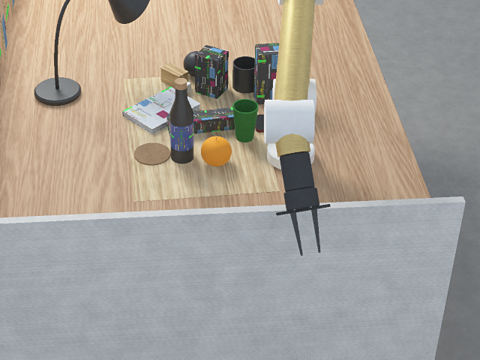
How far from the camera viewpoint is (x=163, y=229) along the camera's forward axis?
2.255 metres

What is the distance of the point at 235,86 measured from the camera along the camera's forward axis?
289.4cm

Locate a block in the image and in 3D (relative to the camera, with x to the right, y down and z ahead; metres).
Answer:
(172,73), at (-0.190, -0.300, 2.884)

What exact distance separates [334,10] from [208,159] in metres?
0.949

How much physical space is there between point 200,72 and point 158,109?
0.531ft

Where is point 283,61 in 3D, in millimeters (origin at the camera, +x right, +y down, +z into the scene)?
(95, -258, 2215)

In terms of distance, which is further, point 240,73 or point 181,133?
point 240,73

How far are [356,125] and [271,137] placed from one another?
685mm

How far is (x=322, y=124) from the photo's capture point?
9.111 feet

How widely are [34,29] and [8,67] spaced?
23.2 cm

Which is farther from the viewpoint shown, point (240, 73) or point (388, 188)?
point (240, 73)

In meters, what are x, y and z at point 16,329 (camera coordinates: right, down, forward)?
(-0.524, 0.351, 2.398)

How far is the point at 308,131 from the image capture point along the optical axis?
2.134 metres

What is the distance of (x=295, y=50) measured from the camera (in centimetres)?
222.0

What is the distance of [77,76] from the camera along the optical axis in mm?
2951

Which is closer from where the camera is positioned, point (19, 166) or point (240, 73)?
point (19, 166)

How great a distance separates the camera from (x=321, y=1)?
2.335m

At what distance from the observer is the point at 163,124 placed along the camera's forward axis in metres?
2.746

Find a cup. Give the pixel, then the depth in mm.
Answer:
(244, 119), 2649 mm
